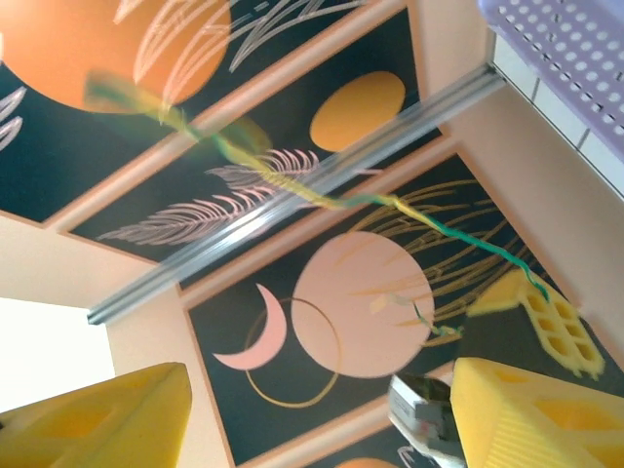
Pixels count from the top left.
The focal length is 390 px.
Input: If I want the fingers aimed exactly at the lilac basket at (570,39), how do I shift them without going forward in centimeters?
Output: Right by 25.3 centimeters and up by 8.0 centimeters
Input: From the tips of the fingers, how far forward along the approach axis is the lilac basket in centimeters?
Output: 35.8 centimeters
